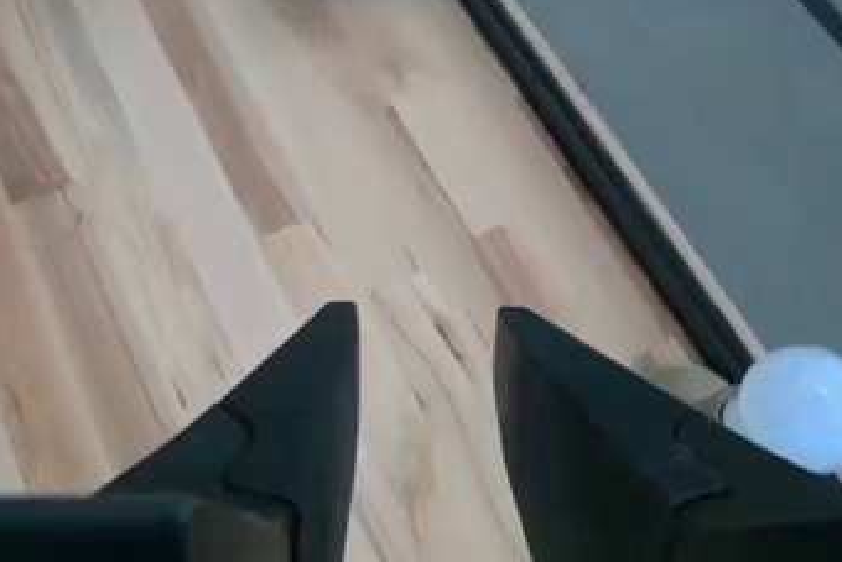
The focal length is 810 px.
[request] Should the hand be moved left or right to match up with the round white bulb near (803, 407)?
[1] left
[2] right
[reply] 2
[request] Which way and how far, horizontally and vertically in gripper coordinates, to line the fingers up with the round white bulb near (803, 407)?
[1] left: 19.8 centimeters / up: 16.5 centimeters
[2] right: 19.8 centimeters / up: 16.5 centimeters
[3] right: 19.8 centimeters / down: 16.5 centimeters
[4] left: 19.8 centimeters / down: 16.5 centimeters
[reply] 3
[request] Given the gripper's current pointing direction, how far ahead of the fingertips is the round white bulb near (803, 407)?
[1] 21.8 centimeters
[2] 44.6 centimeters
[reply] 1
